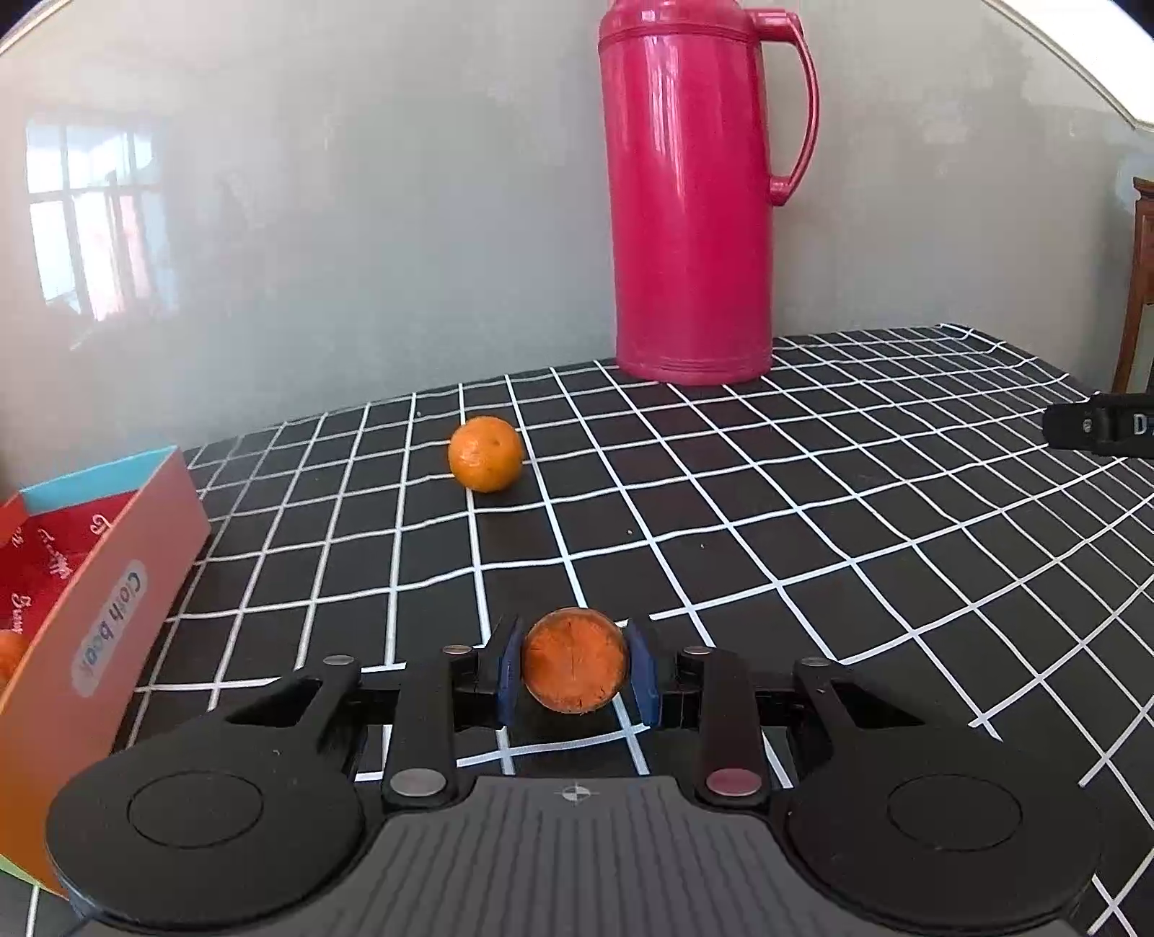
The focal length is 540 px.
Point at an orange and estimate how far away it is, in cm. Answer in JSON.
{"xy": [487, 450], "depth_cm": 26.3}
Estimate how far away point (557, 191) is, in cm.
40.1
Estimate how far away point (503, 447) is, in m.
0.266
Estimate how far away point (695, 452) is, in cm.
30.6
